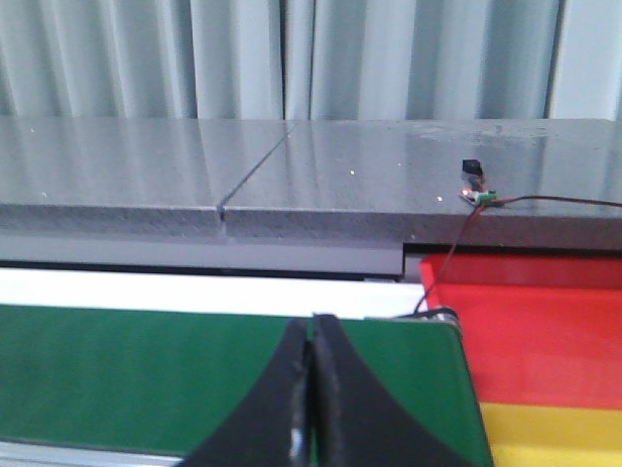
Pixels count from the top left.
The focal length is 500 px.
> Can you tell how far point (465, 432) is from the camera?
Roughly 30.2 cm.
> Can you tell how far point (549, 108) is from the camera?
Roughly 118.0 cm.
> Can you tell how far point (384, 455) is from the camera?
Roughly 6.4 cm.
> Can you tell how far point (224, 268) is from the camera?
Roughly 65.2 cm.
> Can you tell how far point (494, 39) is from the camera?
Roughly 119.1 cm.
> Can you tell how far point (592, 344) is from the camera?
Roughly 49.1 cm.
